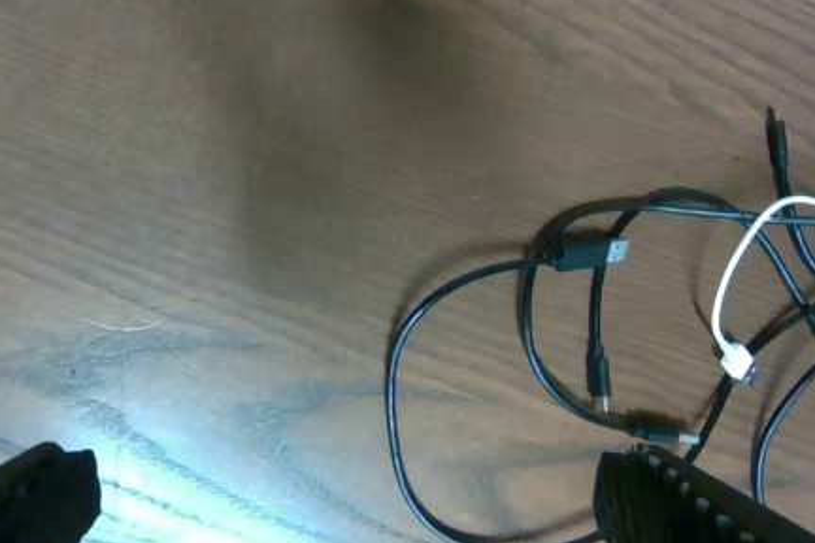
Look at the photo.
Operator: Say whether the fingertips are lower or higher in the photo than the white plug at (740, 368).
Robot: The fingertips are lower in the photo.
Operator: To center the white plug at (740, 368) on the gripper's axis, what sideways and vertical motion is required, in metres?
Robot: In the tool frame, pointing the fingers straight at the white plug at (740, 368) calls for a shift of 0.212 metres right and 0.124 metres down.
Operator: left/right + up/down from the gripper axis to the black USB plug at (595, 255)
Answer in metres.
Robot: The in-plane displacement from the gripper axis to the black USB plug at (595, 255) amounts to 0.126 metres right and 0.063 metres down.
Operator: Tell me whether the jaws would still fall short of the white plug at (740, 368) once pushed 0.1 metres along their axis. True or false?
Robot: true
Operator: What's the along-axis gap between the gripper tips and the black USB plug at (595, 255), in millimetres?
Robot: Close to 217 millimetres.
